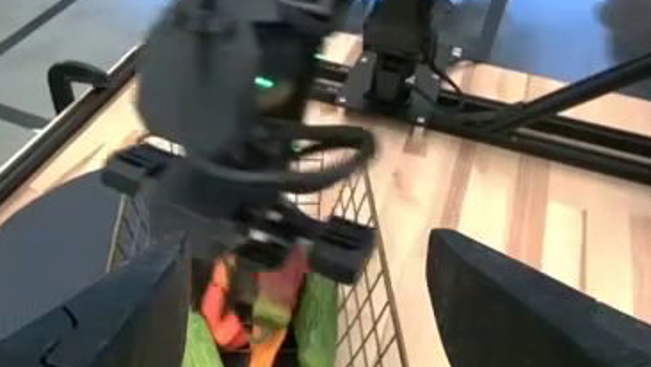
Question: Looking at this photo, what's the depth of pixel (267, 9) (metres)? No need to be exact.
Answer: ~0.27 metres

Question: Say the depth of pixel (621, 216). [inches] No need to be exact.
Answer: ~28 inches

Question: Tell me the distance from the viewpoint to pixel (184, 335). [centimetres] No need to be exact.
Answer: ~10 centimetres

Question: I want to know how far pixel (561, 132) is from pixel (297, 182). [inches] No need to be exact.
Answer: ~23 inches

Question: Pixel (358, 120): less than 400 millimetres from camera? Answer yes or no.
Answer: no

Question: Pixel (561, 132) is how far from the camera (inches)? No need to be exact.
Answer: ~31 inches

